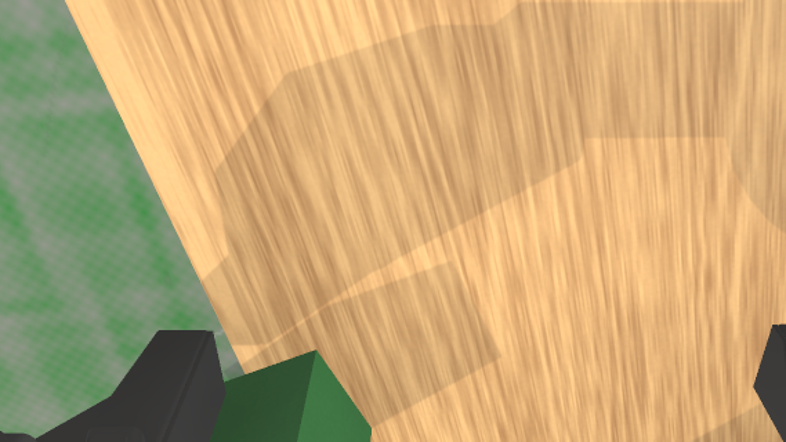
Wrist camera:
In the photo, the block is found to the left of the gripper.
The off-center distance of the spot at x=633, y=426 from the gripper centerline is 2.8 cm right.
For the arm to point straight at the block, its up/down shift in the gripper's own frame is 0.4 cm down.
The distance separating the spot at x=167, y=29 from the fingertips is 7.0 cm.
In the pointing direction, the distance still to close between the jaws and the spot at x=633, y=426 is 0.6 cm.
